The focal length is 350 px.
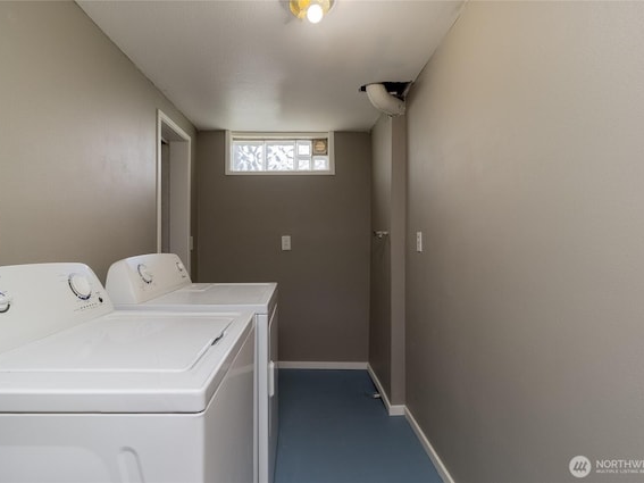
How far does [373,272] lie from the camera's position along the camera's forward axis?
10.1 feet

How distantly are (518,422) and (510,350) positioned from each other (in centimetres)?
22

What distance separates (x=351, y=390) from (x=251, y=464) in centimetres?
178

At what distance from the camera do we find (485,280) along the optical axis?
1.32 meters

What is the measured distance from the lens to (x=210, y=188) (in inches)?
124

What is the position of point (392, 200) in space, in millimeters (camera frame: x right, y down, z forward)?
(476, -279, 2395)

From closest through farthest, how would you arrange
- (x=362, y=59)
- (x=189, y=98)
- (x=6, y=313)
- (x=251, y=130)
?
(x=6, y=313) → (x=362, y=59) → (x=189, y=98) → (x=251, y=130)

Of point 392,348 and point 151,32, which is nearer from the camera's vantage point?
point 151,32

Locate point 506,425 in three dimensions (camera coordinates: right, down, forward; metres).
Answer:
(0.61, 0.61, 1.19)

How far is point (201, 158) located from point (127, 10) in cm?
175

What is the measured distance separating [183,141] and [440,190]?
2085 millimetres

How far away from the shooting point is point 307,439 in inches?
80.8

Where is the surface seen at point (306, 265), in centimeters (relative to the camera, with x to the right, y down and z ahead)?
(-15, 22, 322)

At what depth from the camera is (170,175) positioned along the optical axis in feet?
9.20

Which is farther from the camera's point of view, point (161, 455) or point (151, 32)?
point (151, 32)

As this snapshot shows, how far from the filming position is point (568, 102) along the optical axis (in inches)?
35.1

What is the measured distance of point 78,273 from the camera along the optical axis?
1.11 meters

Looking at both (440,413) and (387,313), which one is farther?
(387,313)

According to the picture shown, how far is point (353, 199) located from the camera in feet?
10.6

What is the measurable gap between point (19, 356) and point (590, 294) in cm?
128

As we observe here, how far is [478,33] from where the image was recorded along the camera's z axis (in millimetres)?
1359

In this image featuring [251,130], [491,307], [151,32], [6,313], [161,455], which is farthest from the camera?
[251,130]

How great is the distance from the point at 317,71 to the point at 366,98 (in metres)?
0.53
